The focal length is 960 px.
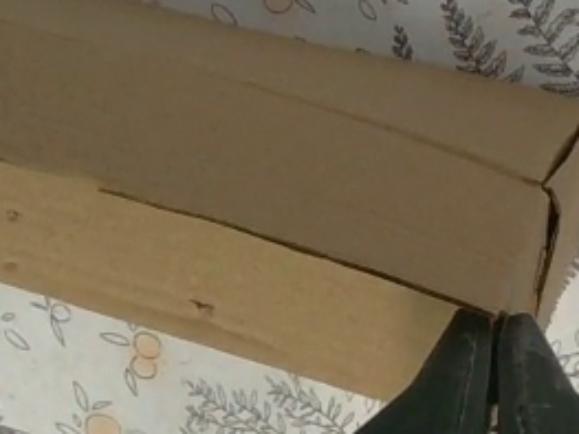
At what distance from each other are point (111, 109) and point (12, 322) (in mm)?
184

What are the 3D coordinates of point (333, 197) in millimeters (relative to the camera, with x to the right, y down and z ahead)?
(8, -3, 162)

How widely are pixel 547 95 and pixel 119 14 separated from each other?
10.8 centimetres

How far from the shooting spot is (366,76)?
0.217 m

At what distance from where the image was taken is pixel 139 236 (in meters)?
0.203

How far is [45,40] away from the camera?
191mm

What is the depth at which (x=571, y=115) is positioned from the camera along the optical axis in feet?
0.733

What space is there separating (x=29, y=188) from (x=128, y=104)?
0.044m

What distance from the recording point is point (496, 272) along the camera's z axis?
0.494 ft

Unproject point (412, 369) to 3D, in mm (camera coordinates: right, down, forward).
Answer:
(24, 30, 186)

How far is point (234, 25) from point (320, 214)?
0.380 ft

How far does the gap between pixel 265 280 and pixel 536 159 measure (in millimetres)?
59

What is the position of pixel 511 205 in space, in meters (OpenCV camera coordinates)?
(0.039, -0.002, 0.163)

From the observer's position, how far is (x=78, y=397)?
13.37 inches

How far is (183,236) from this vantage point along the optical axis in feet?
0.652

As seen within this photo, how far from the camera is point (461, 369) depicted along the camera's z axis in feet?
0.373

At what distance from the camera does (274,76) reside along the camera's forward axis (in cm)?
19.7
